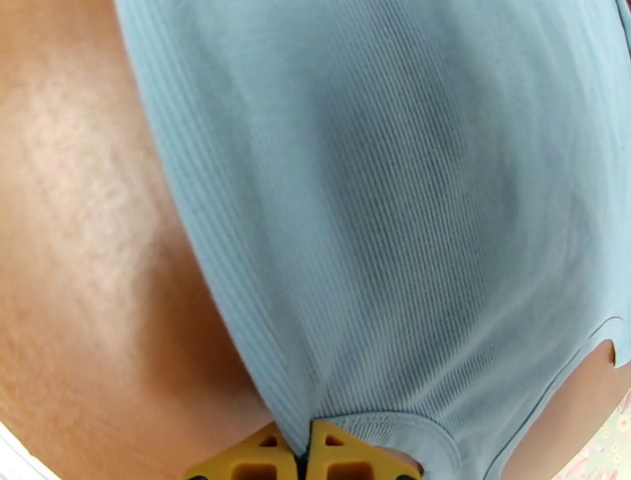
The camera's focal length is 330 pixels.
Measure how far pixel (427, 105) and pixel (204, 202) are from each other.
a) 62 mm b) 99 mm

a

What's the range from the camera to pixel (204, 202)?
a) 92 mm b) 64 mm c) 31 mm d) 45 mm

b

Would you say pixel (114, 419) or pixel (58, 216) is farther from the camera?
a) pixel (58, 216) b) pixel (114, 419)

b

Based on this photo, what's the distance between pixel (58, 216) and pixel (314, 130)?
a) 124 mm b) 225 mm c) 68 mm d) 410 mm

c

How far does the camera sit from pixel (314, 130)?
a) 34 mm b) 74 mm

b

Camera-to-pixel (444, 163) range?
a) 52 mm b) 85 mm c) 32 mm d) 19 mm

b

